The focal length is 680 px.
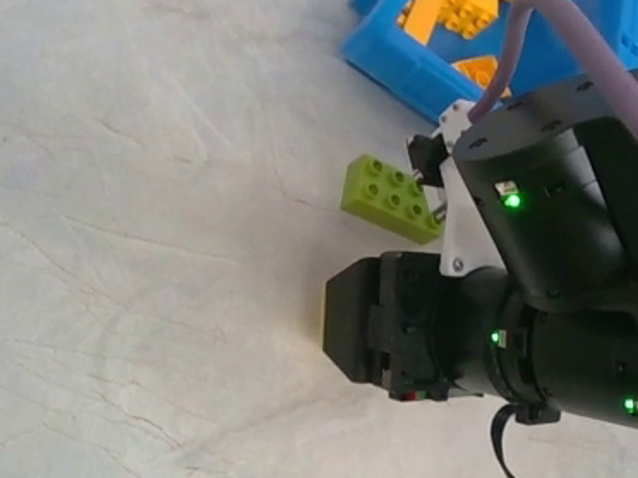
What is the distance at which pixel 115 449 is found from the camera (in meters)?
0.309

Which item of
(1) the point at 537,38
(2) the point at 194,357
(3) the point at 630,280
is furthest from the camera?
(1) the point at 537,38

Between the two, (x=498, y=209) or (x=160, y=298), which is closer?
(x=498, y=209)

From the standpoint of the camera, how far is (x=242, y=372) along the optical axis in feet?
1.143

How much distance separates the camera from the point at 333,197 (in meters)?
0.407

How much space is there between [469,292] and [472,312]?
0.036ft

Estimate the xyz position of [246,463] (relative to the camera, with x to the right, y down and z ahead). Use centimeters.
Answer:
(-3.6, 11.1, 33.5)

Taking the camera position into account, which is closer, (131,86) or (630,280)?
(630,280)

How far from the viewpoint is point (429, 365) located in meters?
0.289

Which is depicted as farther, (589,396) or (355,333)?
(355,333)

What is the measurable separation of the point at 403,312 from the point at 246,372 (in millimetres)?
103

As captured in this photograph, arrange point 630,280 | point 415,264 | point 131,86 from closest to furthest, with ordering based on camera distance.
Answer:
point 630,280 → point 415,264 → point 131,86

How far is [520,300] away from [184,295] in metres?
0.172

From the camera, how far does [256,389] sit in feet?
1.145

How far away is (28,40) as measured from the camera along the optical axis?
13.62 inches

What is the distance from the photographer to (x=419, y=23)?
436 mm

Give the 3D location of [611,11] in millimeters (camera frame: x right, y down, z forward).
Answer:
(195, -153, 436)

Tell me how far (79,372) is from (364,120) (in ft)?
0.751

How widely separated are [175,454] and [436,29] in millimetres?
339

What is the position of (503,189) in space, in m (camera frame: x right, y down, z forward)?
(0.055, -0.015, 0.197)

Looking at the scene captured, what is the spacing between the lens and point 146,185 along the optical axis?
35.3 centimetres

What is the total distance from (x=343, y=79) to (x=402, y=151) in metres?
0.059

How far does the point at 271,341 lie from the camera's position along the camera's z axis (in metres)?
0.360
